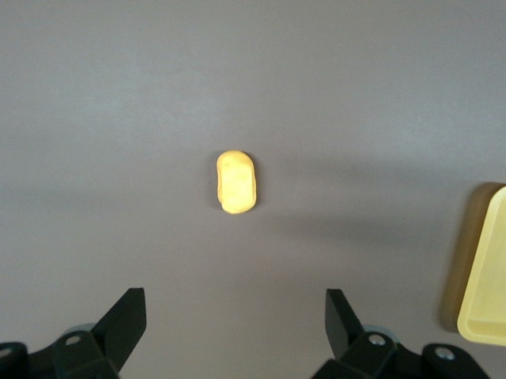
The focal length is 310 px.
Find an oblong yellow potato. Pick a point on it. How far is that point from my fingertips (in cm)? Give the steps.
Where the fingertips would meet: at (236, 308), depth: about 16.4 cm
Oblong yellow potato: at (234, 165), depth: about 41.1 cm
Ahead = object depth - fingertip depth = 41.1 - 16.4 = 24.7 cm
Right of the fingertips: about -1.8 cm
Down from the fingertips: about -9.9 cm
Total distance = sqrt(ahead^2 + right^2 + down^2) = sqrt(24.7^2 + (-1.8)^2 + (-9.9)^2) = 26.7 cm
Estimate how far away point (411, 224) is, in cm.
47.4
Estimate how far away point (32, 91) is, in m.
0.452
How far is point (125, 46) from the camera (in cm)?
43.9
